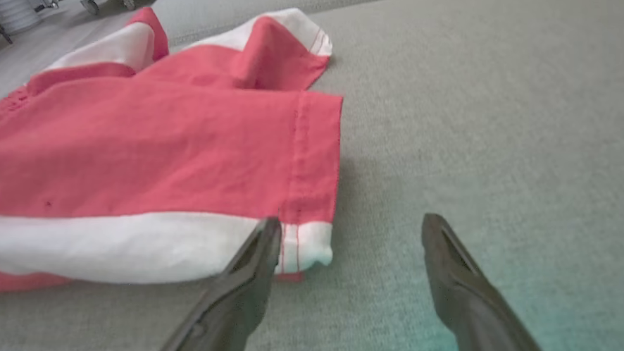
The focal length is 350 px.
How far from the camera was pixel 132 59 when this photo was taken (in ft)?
0.737

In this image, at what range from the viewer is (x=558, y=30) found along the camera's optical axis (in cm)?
23.1

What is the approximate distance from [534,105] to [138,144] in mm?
188

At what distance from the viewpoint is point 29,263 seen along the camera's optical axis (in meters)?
0.134

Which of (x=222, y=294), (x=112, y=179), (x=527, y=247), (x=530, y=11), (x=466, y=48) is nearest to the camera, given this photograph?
(x=222, y=294)

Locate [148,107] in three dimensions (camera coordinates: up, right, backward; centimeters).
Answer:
(2.8, -6.9, -15.6)

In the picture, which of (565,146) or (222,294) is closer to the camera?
(222,294)

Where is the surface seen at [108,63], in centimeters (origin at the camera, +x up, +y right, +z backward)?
(6.5, -11.8, -21.7)

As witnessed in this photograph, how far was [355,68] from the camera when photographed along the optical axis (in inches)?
9.29

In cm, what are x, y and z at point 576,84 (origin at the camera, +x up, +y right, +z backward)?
(5.1, 14.6, -18.0)

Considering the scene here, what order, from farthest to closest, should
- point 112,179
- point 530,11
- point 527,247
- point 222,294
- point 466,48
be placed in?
point 530,11 > point 466,48 > point 112,179 > point 527,247 > point 222,294

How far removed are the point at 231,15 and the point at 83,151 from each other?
0.476 m

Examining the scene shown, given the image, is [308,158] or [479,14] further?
[479,14]

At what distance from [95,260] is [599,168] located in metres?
0.202

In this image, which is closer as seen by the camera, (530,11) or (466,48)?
(466,48)

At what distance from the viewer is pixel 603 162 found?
0.453 feet

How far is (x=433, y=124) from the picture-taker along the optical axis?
0.176 m

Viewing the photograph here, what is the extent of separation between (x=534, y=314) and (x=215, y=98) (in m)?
0.147

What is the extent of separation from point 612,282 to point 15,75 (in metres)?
2.460

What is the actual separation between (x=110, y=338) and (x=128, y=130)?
0.080m

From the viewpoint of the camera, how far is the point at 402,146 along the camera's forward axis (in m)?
0.169

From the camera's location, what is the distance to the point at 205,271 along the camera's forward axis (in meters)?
0.123

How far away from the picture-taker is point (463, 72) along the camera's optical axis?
8.16 inches
